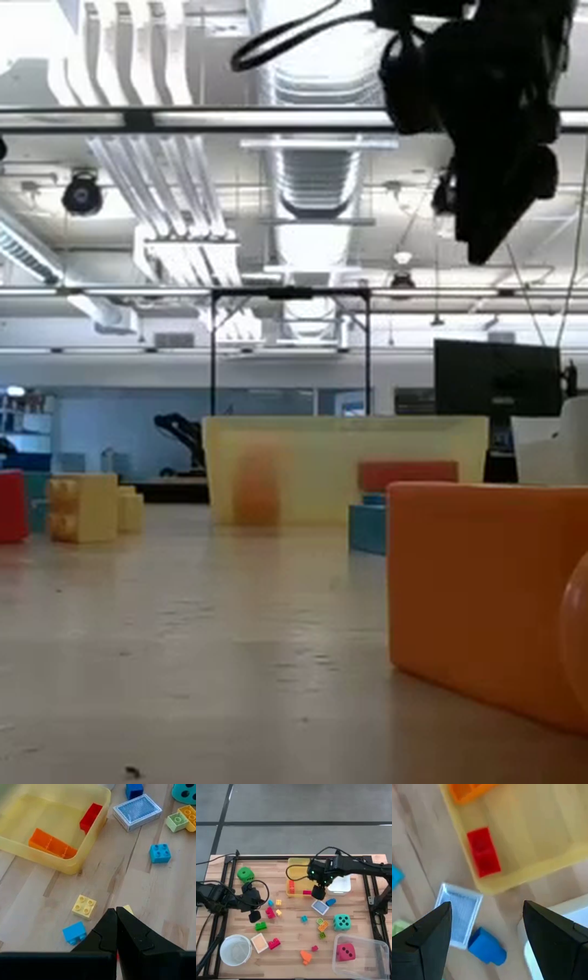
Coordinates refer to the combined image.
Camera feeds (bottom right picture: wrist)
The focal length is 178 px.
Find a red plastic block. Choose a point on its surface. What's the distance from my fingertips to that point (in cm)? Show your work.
Where the fingertips would meet: at (491, 911), depth ≈ 10.9 cm
Red plastic block: at (483, 852), depth ≈ 24.0 cm
Forward = object depth - fingertip depth = 24.0 - 10.9 = 13.1 cm
Right of the fingertips ≈ 0.2 cm
Down from the fingertips ≈ -5.7 cm
Total distance = √(forward² + right² + down²) = √(13.1² + 0.2² + (-5.7)²) = 14.3 cm
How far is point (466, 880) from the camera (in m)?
0.283
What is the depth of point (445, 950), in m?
0.088
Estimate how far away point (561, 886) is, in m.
0.279
